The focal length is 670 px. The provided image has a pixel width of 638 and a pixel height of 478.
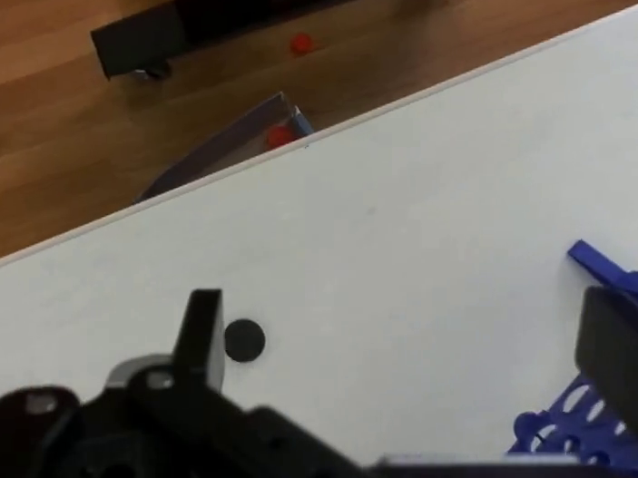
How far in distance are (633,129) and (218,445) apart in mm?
523

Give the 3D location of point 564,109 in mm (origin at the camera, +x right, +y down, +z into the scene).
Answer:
(188, -100, 525)

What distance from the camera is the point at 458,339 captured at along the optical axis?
515mm

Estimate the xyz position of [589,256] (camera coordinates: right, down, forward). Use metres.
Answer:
(0.204, 0.013, 0.517)

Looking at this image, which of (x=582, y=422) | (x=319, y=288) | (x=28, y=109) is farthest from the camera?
(x=28, y=109)

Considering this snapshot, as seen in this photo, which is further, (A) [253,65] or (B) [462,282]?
(A) [253,65]

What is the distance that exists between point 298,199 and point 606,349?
36.3 centimetres

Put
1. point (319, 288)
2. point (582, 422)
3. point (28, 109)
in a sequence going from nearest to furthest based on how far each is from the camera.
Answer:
point (582, 422), point (319, 288), point (28, 109)

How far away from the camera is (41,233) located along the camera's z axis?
1095mm

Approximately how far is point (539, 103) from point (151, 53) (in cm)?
63.3

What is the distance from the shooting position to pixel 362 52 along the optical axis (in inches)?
45.26

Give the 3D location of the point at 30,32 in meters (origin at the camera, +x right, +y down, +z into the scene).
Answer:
(-0.483, -0.347, 1.084)

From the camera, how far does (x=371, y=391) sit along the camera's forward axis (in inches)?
19.95

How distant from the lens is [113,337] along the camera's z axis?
0.484 m

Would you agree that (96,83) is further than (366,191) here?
Yes

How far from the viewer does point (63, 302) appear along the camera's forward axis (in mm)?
480

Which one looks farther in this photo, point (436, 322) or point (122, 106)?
point (122, 106)

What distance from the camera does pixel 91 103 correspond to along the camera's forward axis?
1098mm

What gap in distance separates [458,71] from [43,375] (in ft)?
2.991

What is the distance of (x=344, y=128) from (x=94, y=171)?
71.5 centimetres

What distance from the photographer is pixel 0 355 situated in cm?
47.5

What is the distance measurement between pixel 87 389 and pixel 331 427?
183 millimetres

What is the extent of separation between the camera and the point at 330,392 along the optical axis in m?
0.503
